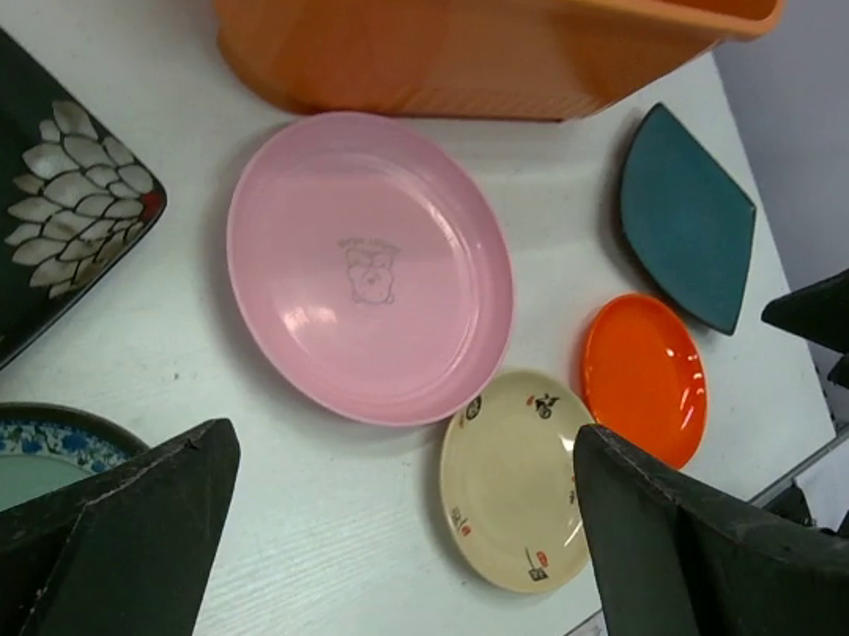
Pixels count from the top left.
In which lateral direction, left or right, does the black-floral square plate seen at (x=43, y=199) sit relative to the gripper?
Answer: left
How much farther forward along the gripper's axis is the black-floral square plate than the fingertips?
Answer: 16.8 centimeters
